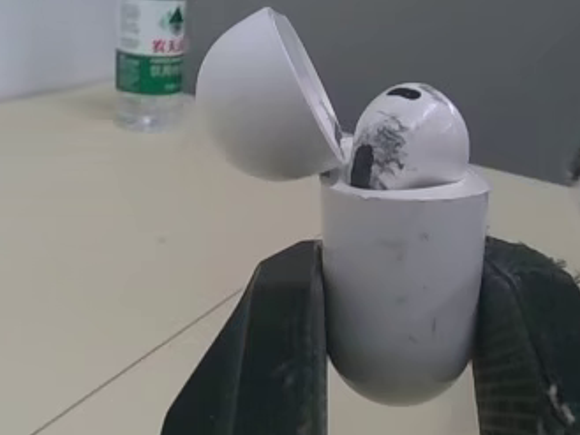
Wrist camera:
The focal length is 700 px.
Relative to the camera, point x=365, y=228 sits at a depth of 8 cm.
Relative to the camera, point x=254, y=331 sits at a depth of 7 cm.
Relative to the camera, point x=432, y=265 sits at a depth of 8 cm.
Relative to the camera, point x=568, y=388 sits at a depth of 6 cm.
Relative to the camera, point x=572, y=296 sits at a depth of 7 cm.
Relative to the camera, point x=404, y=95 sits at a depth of 8 cm.
